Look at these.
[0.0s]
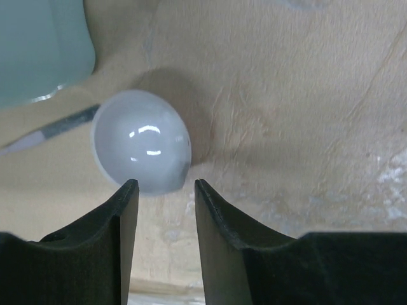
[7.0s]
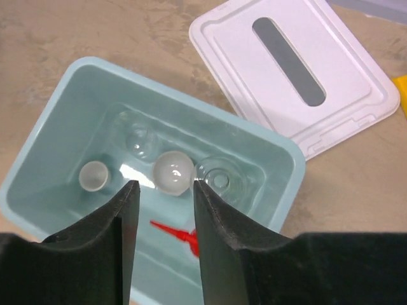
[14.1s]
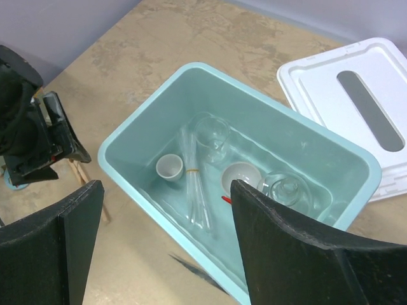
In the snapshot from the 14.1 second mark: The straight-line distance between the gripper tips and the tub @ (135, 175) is 31.1 cm.
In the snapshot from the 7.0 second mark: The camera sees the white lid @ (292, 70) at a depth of 42.3 cm.
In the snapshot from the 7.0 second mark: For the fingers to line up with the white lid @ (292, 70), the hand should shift 19.1 cm right.
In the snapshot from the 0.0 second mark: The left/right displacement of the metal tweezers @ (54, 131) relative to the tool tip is 8.8 cm left.
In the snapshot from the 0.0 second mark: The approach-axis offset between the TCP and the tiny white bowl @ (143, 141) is 3.0 cm.
